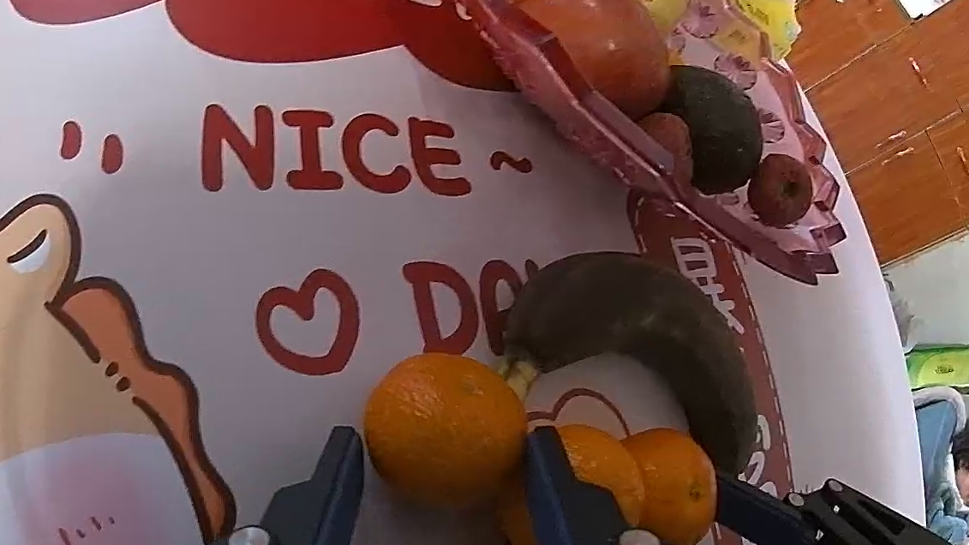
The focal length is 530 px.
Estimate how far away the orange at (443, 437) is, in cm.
12.4
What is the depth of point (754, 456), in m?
0.220
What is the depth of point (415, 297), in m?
0.158
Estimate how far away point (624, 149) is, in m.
0.126
